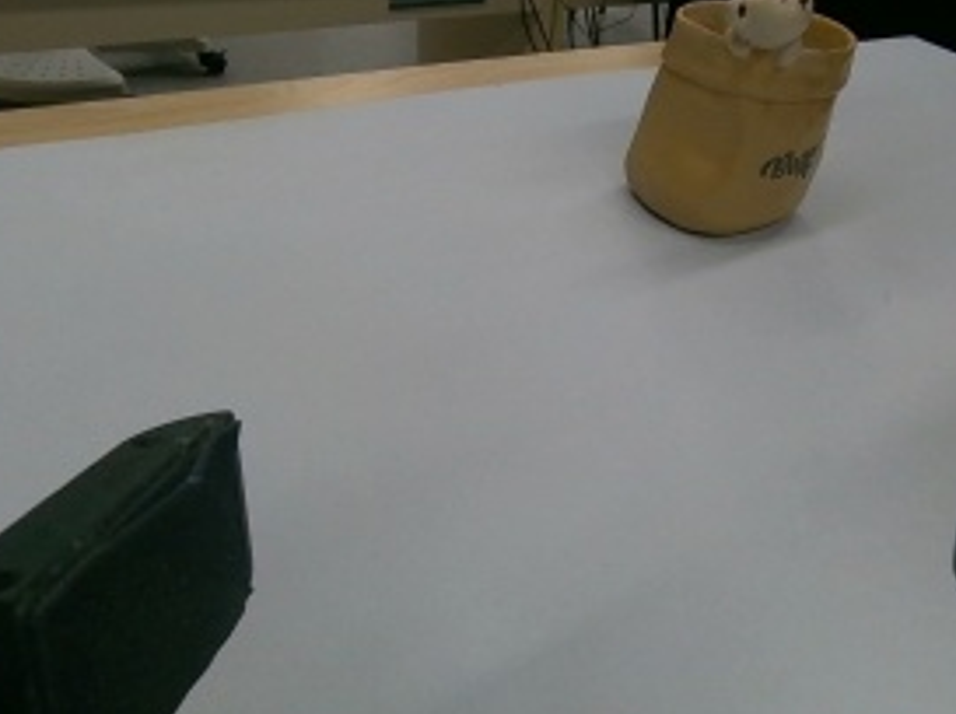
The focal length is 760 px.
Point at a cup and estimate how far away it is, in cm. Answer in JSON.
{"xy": [733, 124], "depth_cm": 29.6}
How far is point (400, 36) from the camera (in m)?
2.252
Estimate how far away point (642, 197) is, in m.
0.336
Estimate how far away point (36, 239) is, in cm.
27.6
